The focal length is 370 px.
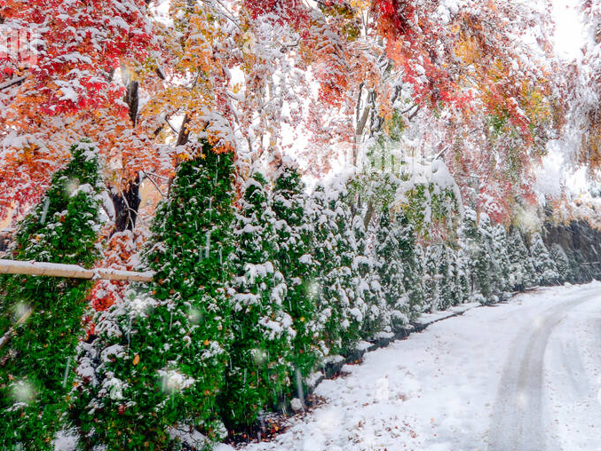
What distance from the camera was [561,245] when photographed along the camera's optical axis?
24.1 metres

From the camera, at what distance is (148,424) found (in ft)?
16.2

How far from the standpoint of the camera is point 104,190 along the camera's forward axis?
15.4 feet

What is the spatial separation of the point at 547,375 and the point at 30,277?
27.1 feet

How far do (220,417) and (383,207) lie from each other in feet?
22.2

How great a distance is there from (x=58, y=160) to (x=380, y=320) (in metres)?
8.42

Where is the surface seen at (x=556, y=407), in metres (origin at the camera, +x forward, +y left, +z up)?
(5.34, -4.19, -2.95)

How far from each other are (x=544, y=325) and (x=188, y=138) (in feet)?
39.5

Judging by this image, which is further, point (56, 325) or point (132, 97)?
point (132, 97)

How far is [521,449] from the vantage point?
14.3 feet

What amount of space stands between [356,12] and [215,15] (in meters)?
2.58

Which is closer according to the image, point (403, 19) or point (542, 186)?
point (403, 19)

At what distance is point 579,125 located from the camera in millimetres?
6394

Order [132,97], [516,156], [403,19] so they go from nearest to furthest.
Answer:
[403,19] → [132,97] → [516,156]

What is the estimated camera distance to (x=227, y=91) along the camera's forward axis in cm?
716

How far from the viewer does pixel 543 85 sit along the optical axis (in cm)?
726

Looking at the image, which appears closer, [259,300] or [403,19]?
[403,19]

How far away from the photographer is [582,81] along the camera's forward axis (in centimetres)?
589

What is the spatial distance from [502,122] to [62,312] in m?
8.24

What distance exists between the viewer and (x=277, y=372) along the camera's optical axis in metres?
6.78

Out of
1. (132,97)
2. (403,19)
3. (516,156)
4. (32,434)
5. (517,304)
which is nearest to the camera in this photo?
(32,434)

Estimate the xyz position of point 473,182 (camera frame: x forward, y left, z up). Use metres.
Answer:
(13.13, -6.94, 1.69)

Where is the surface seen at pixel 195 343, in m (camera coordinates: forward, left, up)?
(5.36, 1.20, -1.50)
